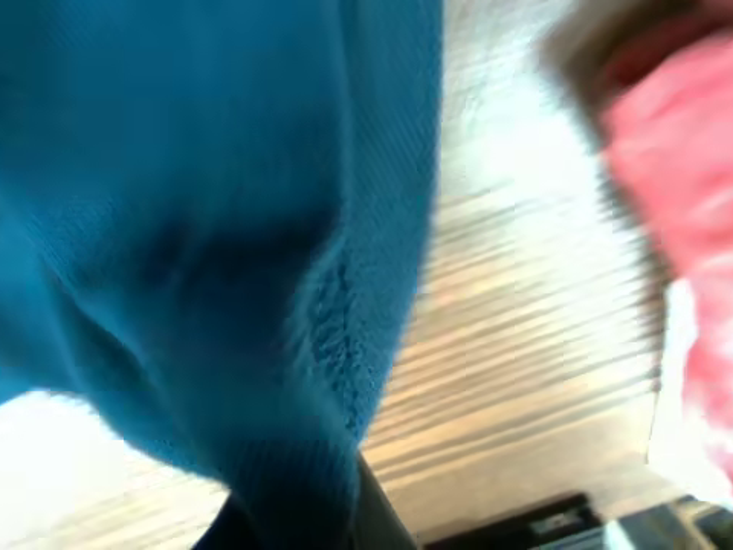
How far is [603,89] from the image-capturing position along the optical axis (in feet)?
0.415

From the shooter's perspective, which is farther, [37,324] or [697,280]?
[697,280]

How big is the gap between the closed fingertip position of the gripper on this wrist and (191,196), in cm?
6.7

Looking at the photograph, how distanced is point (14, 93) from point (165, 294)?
0.055 m

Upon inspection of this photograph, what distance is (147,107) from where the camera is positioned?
103 mm

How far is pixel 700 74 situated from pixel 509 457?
18.6 cm

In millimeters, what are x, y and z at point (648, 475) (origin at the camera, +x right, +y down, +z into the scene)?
(160, 115, 300)

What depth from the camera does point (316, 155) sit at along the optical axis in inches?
4.60

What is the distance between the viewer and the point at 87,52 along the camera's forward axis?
0.093m

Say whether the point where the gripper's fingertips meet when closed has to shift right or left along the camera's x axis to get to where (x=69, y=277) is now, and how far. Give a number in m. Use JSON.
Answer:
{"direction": "left", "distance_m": 0.064}

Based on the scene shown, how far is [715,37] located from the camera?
11.2cm

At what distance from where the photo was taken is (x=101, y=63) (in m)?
0.095

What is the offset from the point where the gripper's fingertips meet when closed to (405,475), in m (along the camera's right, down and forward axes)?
(0.028, 0.059, 0.139)

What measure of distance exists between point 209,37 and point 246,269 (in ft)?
0.177

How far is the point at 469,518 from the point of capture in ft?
0.930

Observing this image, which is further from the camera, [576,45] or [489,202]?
[489,202]

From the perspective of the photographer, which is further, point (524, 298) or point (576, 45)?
point (524, 298)

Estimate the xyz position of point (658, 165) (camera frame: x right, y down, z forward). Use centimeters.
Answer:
(7.6, -2.9, 13.7)

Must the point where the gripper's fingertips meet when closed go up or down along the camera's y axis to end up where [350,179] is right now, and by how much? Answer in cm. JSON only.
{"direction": "up", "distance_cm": 5.8}

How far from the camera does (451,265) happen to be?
0.507 feet

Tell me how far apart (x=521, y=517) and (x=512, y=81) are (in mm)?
260

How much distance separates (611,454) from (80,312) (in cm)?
26.3

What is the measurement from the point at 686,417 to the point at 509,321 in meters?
0.128

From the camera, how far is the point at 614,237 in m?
0.165

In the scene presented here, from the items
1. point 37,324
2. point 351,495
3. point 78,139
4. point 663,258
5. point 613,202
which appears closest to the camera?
point 351,495

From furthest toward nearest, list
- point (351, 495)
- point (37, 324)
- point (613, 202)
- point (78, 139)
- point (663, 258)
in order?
point (663, 258) → point (613, 202) → point (37, 324) → point (78, 139) → point (351, 495)

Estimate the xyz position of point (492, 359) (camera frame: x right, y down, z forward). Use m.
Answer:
(0.046, 0.032, 0.191)
